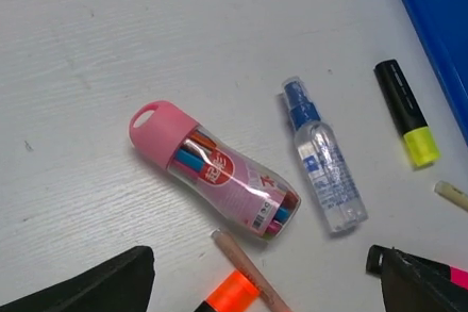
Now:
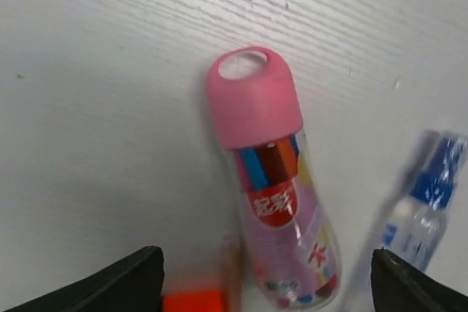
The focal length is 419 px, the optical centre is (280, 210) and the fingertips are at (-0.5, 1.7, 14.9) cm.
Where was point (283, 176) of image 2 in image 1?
[209, 149]
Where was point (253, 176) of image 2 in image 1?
[191, 163]
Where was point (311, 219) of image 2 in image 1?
[245, 163]
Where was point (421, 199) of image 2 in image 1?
[303, 123]
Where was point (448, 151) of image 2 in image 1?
[292, 89]
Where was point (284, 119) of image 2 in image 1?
[181, 123]
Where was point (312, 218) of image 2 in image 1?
[245, 162]
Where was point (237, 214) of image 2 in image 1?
[205, 202]
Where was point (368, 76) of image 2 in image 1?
[219, 89]
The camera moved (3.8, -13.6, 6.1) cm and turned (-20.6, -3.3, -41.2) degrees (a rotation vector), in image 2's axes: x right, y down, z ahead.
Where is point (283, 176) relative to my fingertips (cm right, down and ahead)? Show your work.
Same point in image 1: (209, 149)
Lens distortion: small
With the camera's turn undone = (209, 149) rotated by (20.6, 3.3, 41.2) degrees = (346, -36)
Disparity in y = -36 - 176 = -212 px
Pixels from centre = -36 - 210 = -246 px
Depth = (focal length × move down - pixels from centre × move ahead) / disparity = (419 × (-13.6) - (-246) × 6.1) / (-212) = (-5698.4 - (-1500.6)) / (-212) = -4197.8 / (-212) = 19.8 cm
Right of the camera = (x - centre x) × depth / focal length = (283 - 280) × 19.8 / 419 = 0.1 cm
Down from the camera = (y - centre y) × depth / focal length = (176 - 210) × 19.8 / 419 = -1.6 cm
From the fingertips = (right, down, depth) - fingertips = (0.1, -1.6, 19.8) - (-0.5, 1.7, 14.9) = (0.6, -3.3, 4.9) cm
Between the fingers? no
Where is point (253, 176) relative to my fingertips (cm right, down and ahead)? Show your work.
Same point in image 1: (191, 163)
Lens distortion: small
With the camera's turn undone = (191, 163) rotated by (20.6, 3.3, 41.2) degrees = (320, -36)
Disparity in y = -36 - 176 = -212 px
Pixels from centre = -36 - 210 = -246 px
Depth = (focal length × move down - pixels from centre × move ahead) / disparity = (419 × (-13.6) - (-246) × 6.1) / (-212) = (-5698.4 - (-1500.6)) / (-212) = -4197.8 / (-212) = 19.8 cm
Right of the camera = (x - centre x) × depth / focal length = (253 - 280) × 19.8 / 419 = -1.3 cm
Down from the camera = (y - centre y) × depth / focal length = (176 - 210) × 19.8 / 419 = -1.6 cm
From the fingertips = (right, down, depth) - fingertips = (-1.3, -1.6, 19.8) - (-0.5, 1.7, 14.9) = (-0.8, -3.3, 4.9) cm
Between the fingers? no
